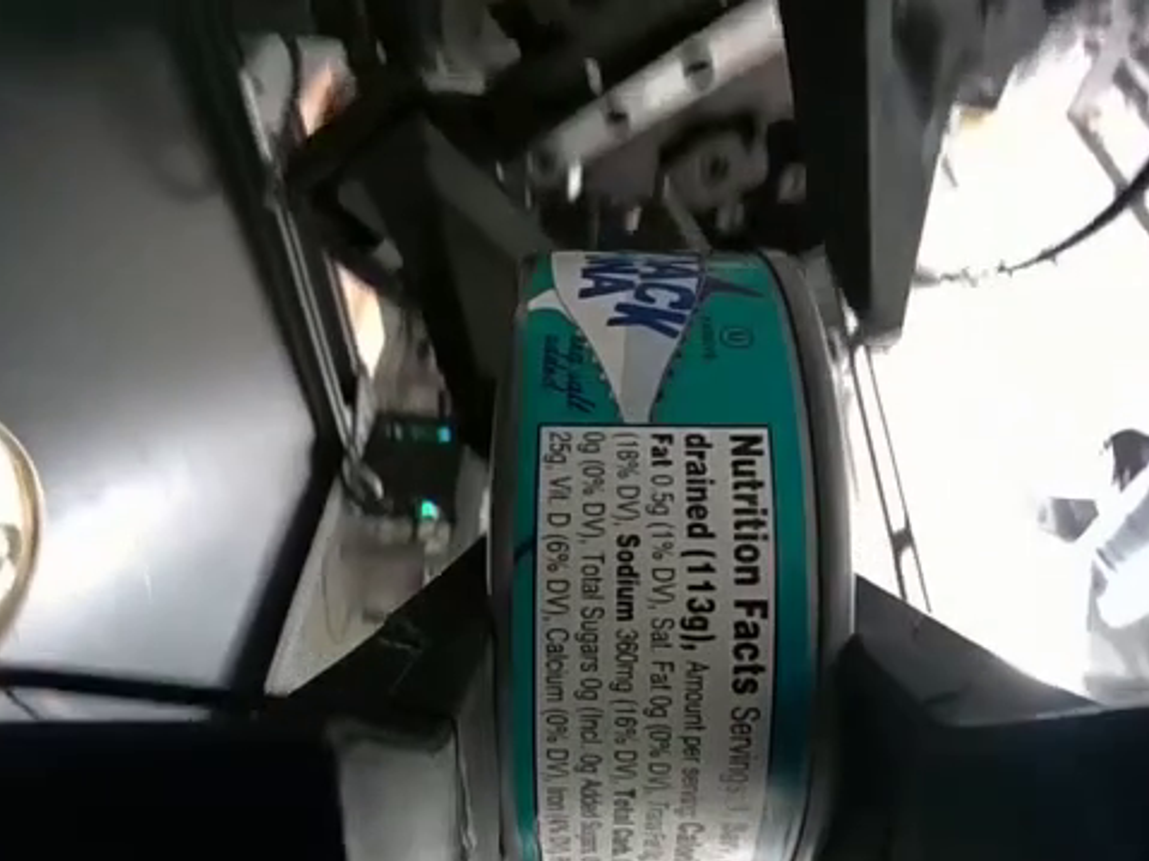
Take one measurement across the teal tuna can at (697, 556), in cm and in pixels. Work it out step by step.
Physical size ≈ 3.0 cm
Edges: (493, 560), (817, 555)
Size in the image = √((817 - 493)² + (560 - 555)²) = 324 px
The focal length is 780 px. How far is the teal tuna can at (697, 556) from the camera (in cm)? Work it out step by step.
Depth = focal length × physical size / size in the image = 780 × 3.0 / 324 = 7.2 cm
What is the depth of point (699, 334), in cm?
8.2
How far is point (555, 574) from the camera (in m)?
0.071
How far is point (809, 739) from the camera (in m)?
0.074
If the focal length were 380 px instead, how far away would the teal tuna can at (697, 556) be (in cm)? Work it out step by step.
Depth = focal length × physical size / size in the image = 380 × 3.0 / 324 = 3.5 cm
